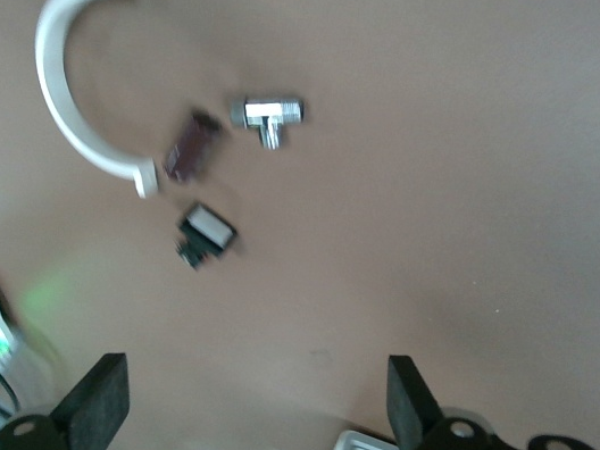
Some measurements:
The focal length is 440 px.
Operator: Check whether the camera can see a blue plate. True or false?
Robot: False.
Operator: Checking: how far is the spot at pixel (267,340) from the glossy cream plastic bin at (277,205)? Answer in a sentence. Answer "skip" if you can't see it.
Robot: skip
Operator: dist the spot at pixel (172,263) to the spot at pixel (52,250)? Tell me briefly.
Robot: Somewhere around 0.155 meters.
